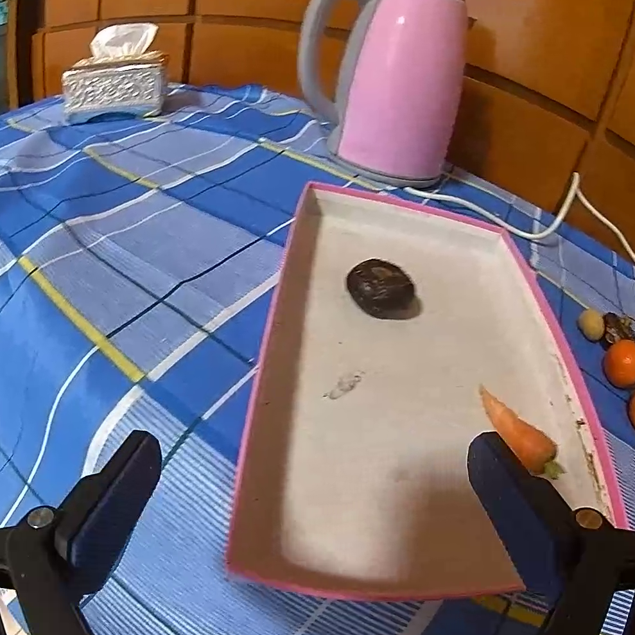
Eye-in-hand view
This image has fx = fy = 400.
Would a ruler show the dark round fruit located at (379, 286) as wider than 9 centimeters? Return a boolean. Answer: false
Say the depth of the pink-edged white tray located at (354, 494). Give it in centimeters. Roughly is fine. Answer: 16 centimeters
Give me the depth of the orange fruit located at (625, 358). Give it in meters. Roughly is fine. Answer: 0.24 meters
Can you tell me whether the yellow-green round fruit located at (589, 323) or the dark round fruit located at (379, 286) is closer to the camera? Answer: the dark round fruit
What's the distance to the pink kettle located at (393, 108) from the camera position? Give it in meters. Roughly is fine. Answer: 0.36 meters
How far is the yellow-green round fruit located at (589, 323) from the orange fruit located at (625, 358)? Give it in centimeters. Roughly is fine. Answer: 5 centimeters
